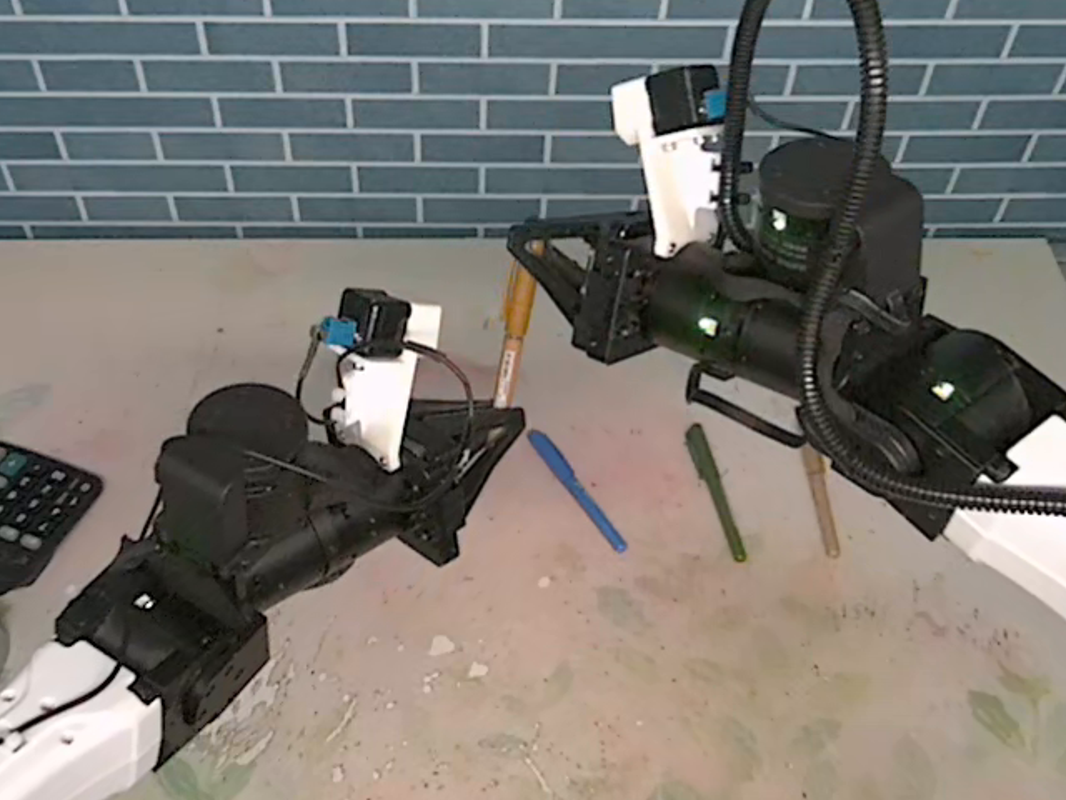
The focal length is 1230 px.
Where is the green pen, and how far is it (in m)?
(730, 519), 1.035 m
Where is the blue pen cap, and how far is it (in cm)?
(548, 452), 107.8 cm
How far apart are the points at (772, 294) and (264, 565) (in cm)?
28.2
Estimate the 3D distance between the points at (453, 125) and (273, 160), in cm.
18.2
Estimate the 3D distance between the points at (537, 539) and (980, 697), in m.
0.363
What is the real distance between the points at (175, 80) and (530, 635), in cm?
58.6
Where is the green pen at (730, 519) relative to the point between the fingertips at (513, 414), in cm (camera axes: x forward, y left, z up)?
30.1, -19.2, -10.2
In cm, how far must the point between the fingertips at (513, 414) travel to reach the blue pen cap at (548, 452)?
35.1
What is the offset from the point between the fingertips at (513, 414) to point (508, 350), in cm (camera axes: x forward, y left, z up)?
-2.4, 0.4, 3.8
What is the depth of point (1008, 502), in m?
0.495
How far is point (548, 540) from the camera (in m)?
1.025
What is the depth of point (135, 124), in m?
1.151
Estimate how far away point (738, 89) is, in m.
0.577
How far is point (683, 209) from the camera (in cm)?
62.1
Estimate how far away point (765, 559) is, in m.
1.017
